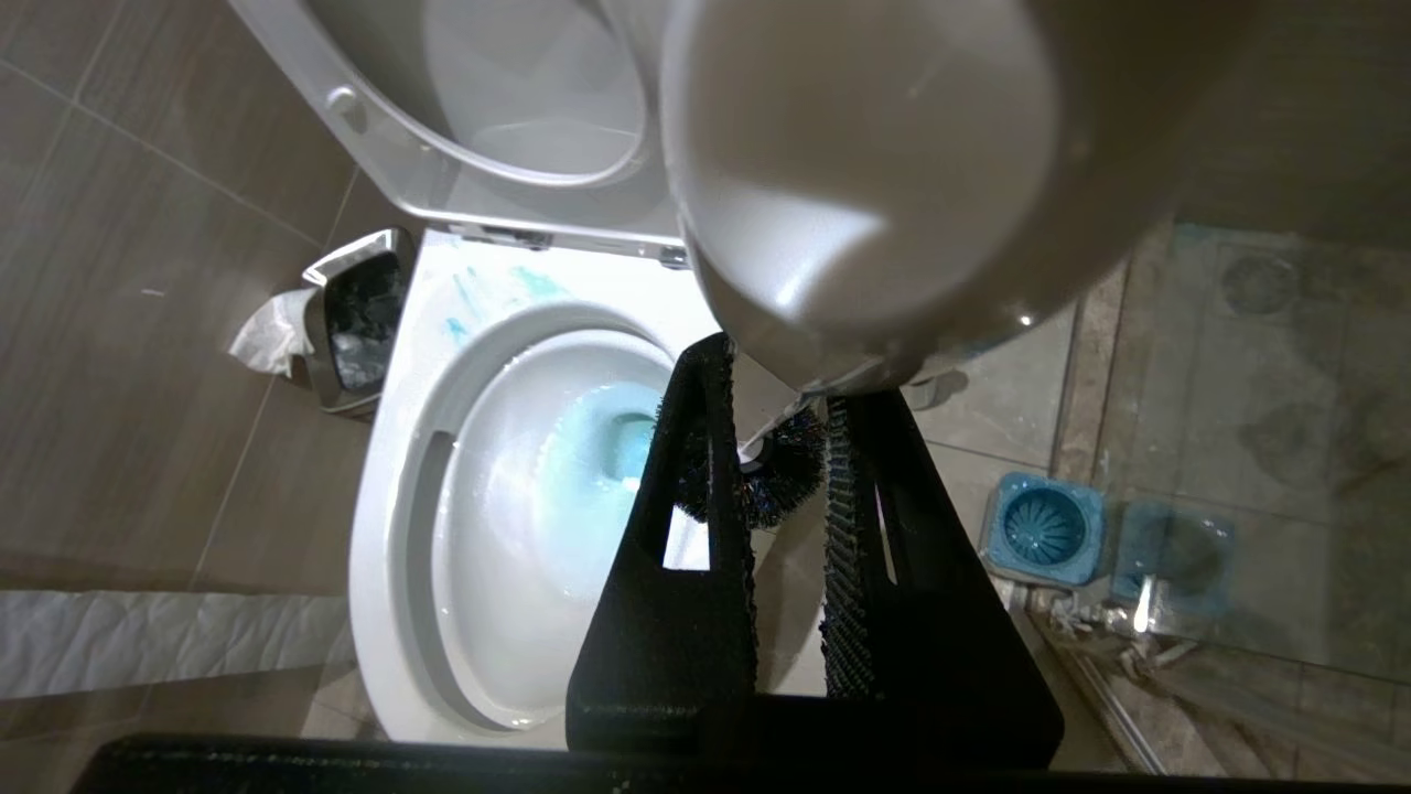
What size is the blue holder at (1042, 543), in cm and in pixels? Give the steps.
True size ≈ 10.3 cm
Edges: (1035, 578), (1057, 481)
Apparent size = √((1057 − 1035)² + (578 − 481)²) = 99 px
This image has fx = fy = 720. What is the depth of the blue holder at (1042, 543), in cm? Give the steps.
Depth = focal length × true size ÷ apparent size = 720 × 10.3 ÷ 99 = 74.9 cm
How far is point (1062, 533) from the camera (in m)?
0.733
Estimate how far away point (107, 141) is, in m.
0.699
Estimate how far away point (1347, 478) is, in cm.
81.3
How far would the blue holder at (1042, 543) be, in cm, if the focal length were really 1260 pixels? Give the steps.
Depth = focal length × true size ÷ apparent size = 1260 × 10.3 ÷ 99 = 131.1 cm
